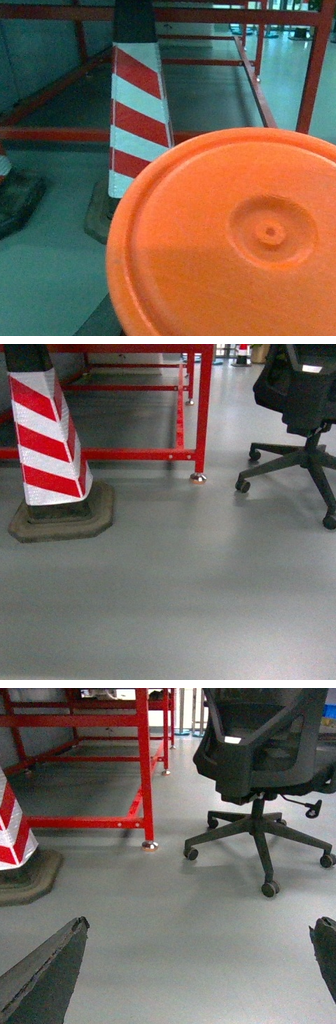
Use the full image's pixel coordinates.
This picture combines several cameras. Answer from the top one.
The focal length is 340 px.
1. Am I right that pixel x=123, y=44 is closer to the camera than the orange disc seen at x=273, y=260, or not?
No
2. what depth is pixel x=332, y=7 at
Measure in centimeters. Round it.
~96 cm
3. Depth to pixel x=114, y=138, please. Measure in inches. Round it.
~36 in
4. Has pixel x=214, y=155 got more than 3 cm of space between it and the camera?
Yes
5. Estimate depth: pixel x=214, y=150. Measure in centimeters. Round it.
~7 cm
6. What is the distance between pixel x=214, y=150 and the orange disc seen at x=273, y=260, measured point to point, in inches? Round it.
~1 in
